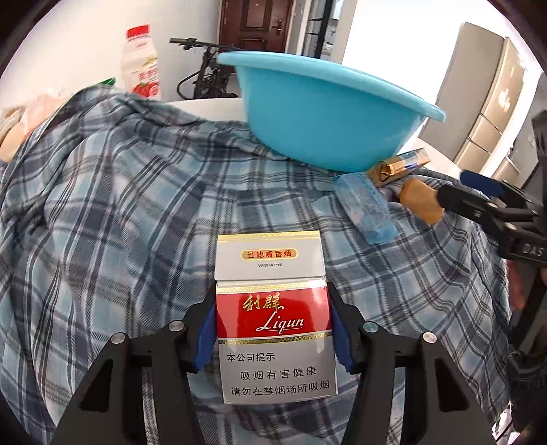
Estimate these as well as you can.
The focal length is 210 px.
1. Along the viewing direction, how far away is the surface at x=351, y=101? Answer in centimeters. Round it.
14 cm
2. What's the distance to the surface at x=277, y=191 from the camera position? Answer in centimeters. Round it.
21 cm
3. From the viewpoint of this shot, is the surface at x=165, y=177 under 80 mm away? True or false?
False
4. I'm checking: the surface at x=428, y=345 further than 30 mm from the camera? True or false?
True
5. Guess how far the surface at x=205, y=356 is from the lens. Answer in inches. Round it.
3 in
